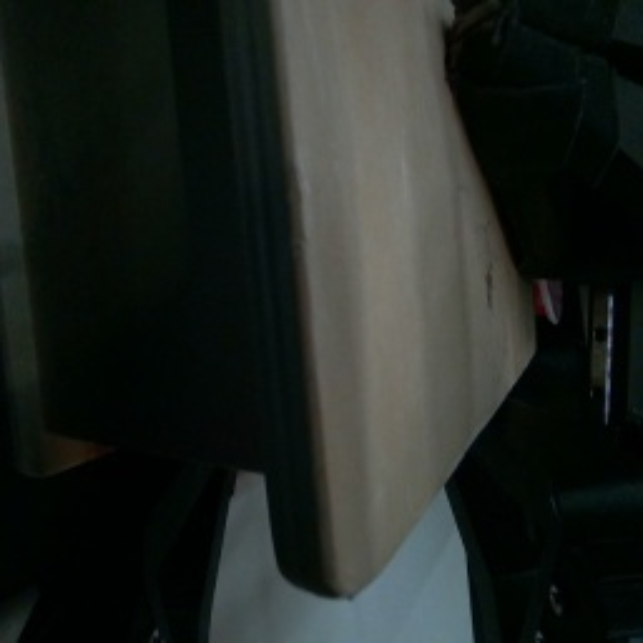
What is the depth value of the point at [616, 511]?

Somewhere near 7.6 centimetres.

